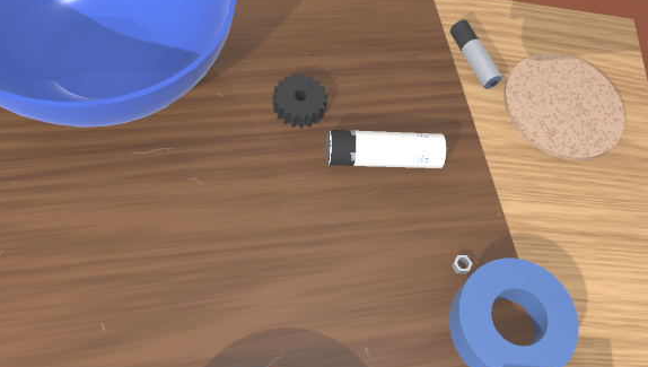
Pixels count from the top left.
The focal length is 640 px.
The direct distance between pixel column 72, row 173 and the gear at column 299, row 101 works out to 133 mm.
The camera depth at the nut at column 465, row 261 is 366 mm.
The camera sees the gear at column 299, row 101 at a depth of 396 mm.
